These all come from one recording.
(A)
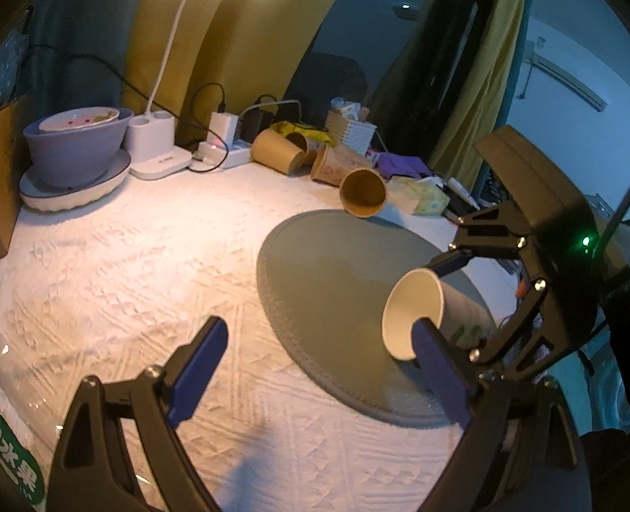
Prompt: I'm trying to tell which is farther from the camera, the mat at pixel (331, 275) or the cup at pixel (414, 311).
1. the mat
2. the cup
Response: 1

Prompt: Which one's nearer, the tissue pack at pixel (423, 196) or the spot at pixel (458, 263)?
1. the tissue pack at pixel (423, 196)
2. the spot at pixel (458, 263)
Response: 2

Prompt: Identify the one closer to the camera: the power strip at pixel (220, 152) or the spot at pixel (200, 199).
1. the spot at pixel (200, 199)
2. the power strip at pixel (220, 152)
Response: 1

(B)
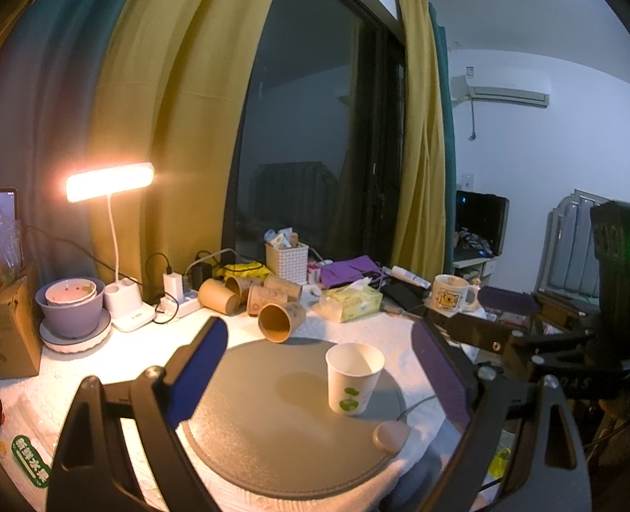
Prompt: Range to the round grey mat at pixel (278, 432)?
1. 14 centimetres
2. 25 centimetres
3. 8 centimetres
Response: 2

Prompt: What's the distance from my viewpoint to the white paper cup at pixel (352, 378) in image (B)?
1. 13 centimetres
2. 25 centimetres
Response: 2

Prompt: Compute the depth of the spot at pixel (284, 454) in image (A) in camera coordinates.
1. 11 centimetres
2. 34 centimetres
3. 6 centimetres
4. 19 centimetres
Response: 1

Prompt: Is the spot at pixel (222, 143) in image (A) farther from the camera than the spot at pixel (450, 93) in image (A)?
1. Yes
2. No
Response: 2

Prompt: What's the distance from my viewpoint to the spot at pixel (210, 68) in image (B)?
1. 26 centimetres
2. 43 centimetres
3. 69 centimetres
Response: 2

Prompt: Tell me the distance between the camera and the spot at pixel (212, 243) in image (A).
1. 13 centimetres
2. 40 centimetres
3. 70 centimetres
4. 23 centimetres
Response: 4

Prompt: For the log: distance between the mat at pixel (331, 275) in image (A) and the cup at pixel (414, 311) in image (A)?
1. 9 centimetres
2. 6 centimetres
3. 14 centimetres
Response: 1

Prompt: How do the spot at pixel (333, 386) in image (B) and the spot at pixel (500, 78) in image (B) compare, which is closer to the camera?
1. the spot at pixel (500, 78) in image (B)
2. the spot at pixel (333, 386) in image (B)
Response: 2

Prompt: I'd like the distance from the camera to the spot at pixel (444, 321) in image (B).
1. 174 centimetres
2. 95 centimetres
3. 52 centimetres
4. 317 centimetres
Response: 3

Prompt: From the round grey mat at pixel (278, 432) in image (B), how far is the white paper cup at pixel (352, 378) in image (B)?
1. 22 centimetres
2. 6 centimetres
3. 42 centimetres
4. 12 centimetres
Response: 4

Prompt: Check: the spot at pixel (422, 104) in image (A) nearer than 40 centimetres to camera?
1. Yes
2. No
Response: 2

